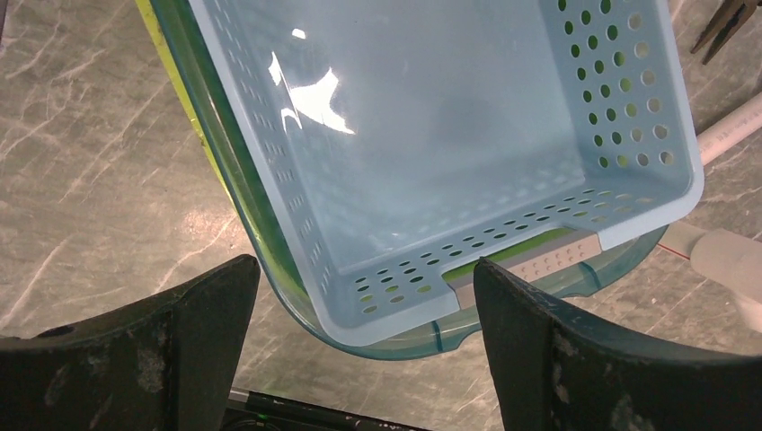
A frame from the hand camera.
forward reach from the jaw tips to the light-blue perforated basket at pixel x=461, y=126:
13 centimetres
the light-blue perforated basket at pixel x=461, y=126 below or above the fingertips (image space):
above
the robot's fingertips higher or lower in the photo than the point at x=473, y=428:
higher
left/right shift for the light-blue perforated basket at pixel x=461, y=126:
6 centimetres right
